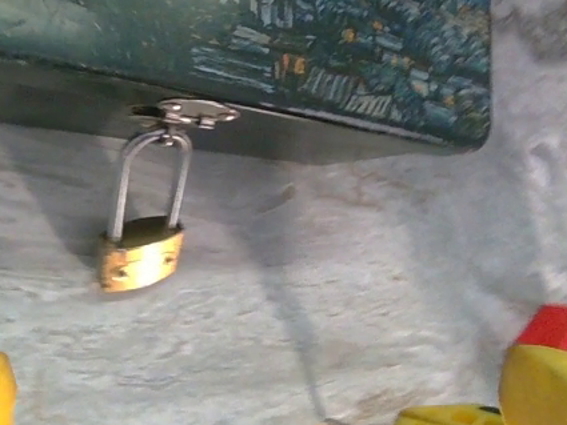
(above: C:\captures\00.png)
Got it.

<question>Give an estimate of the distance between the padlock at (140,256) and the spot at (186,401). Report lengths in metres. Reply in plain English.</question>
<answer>Just about 0.072 m.</answer>
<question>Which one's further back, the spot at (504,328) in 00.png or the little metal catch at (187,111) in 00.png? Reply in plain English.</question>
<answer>The spot at (504,328) in 00.png, by depth.</answer>
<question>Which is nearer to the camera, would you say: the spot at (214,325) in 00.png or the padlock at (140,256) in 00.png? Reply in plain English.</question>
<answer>The padlock at (140,256) in 00.png, it seems.</answer>
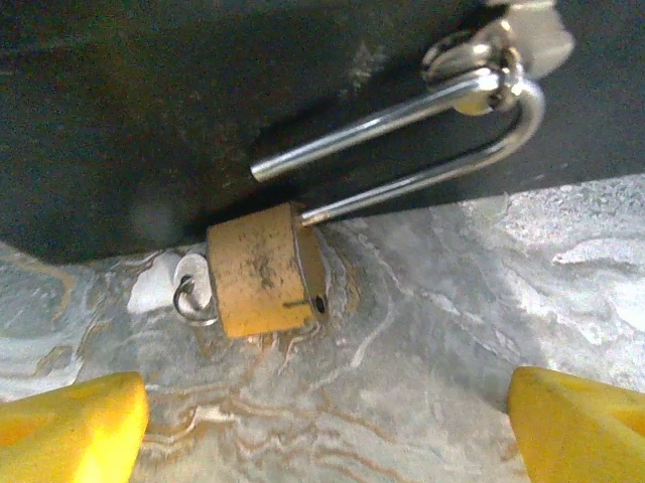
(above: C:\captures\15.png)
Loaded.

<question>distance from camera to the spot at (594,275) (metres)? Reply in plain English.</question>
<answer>About 0.107 m from the camera.</answer>
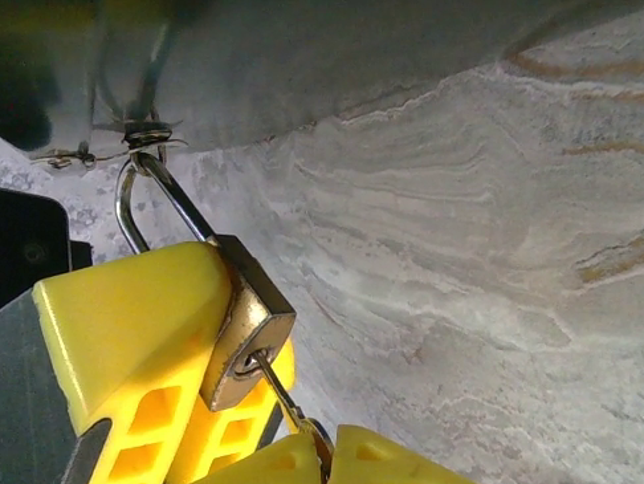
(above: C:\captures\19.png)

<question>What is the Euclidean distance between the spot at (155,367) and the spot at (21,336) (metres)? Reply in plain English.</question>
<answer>My estimate is 0.034 m.</answer>
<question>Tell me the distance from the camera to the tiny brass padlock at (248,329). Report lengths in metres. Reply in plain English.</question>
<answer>Close to 0.101 m.</answer>
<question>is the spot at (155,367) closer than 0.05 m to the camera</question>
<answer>no</answer>
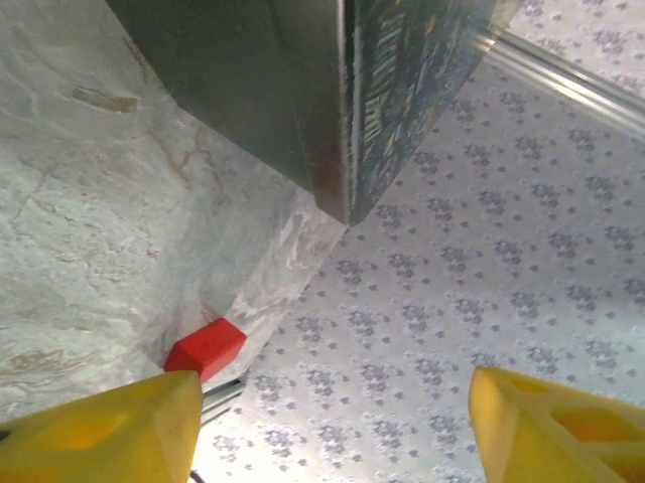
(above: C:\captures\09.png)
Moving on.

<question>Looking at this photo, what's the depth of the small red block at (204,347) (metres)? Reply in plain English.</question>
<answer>The depth is 0.303 m.</answer>
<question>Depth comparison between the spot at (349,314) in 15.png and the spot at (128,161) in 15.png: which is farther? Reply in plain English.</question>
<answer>I'd go with the spot at (349,314) in 15.png.</answer>
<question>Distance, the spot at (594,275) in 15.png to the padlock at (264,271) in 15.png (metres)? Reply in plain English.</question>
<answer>approx 0.089 m</answer>
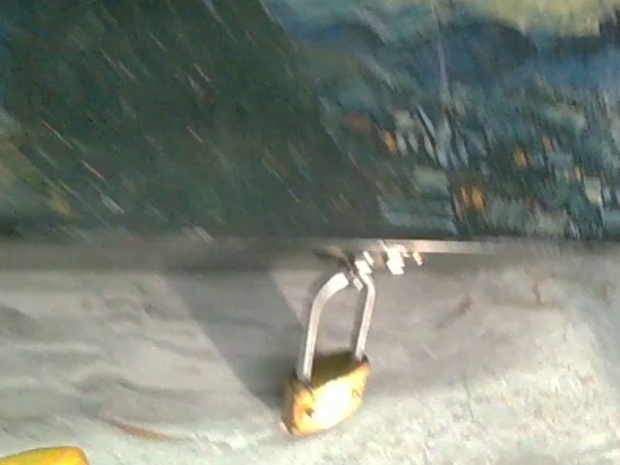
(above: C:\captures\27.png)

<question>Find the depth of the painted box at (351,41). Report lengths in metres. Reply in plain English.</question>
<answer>0.162 m or so.</answer>
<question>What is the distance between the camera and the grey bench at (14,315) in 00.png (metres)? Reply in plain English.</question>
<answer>It's 0.177 m away.</answer>
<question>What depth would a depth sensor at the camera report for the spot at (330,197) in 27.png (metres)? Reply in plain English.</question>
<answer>Roughly 0.153 m.</answer>
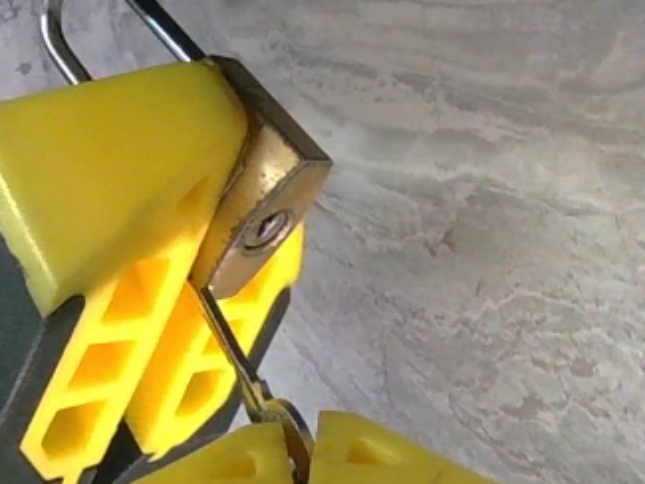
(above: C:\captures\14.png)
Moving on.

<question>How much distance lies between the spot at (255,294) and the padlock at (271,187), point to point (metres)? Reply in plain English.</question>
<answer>roughly 0.031 m</answer>
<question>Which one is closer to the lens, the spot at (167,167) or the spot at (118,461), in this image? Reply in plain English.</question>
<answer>The spot at (167,167) sits closer.</answer>
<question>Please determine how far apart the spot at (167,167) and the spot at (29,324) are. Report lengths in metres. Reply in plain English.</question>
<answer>Straight line: 0.028 m.</answer>
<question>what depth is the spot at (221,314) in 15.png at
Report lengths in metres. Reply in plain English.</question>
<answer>It's 0.095 m away.</answer>
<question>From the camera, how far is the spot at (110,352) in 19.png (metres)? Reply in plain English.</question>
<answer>0.095 m from the camera.</answer>
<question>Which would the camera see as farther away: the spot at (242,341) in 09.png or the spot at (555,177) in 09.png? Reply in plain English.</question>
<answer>The spot at (555,177) in 09.png is the more distant one.</answer>
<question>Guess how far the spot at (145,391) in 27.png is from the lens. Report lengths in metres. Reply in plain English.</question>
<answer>0.209 m.</answer>
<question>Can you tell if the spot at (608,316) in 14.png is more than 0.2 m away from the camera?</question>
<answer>no</answer>
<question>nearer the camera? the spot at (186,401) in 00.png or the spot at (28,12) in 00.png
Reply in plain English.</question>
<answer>Going with the spot at (28,12) in 00.png.</answer>
